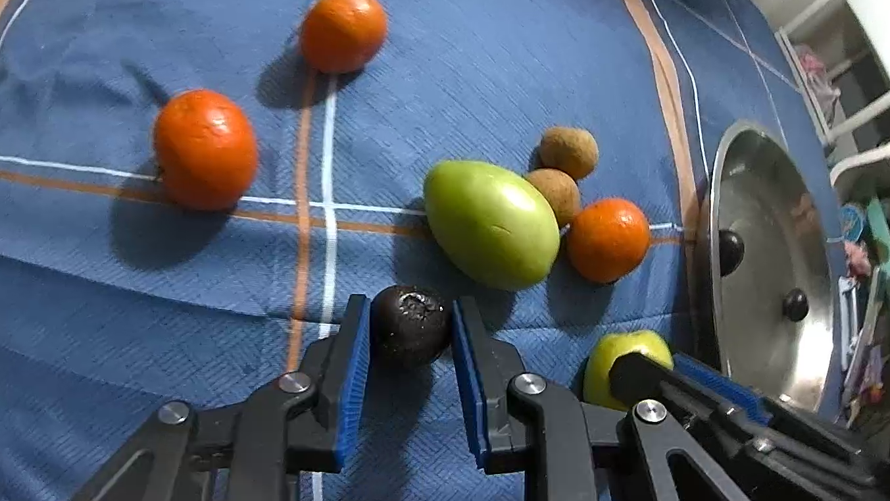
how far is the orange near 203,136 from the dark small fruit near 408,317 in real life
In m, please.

It comes to 0.08 meters.

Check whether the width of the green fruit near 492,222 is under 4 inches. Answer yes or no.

yes

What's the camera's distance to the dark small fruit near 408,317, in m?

About 0.11 meters from the camera.

